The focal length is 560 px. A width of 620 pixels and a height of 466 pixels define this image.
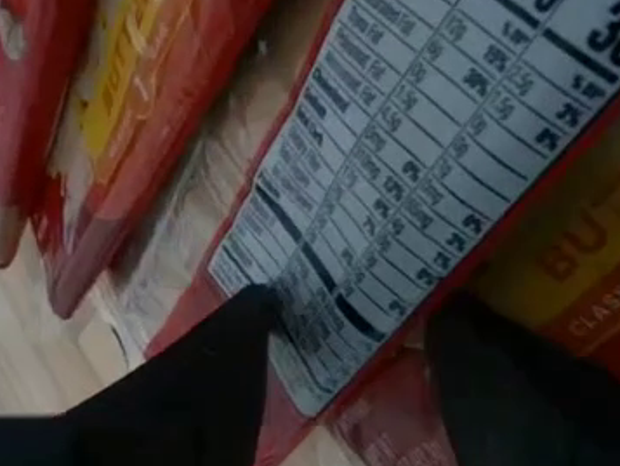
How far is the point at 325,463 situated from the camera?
152 mm

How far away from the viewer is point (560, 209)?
3.42 inches

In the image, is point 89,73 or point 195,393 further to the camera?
point 89,73

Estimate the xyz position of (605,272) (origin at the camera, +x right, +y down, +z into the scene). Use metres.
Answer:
(0.045, 0.006, 0.087)

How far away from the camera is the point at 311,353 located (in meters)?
0.110

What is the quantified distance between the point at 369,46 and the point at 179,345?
5.2 centimetres

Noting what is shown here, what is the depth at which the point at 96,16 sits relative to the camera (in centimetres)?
12.0

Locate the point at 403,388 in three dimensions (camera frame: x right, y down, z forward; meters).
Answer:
(0.019, 0.031, 0.113)

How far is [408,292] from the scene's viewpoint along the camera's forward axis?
9.2cm

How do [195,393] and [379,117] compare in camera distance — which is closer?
[195,393]

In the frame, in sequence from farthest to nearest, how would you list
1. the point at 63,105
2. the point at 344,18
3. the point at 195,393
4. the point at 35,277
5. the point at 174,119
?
the point at 35,277 > the point at 63,105 > the point at 174,119 > the point at 344,18 > the point at 195,393

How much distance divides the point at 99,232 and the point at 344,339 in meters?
0.075

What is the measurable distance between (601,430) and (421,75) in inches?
1.99

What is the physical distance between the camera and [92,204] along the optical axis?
0.139 m

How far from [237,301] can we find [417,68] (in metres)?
0.047

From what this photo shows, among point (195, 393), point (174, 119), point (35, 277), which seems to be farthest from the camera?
point (35, 277)

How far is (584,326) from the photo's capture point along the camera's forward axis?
0.091 m

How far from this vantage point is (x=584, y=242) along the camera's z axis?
0.284 ft

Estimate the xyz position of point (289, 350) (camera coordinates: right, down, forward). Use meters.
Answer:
(-0.004, 0.023, 0.114)

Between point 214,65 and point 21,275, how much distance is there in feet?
0.546

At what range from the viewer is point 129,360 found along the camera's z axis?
0.197 m

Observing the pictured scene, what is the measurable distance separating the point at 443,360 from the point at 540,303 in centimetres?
1.9

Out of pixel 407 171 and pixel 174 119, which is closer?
pixel 407 171
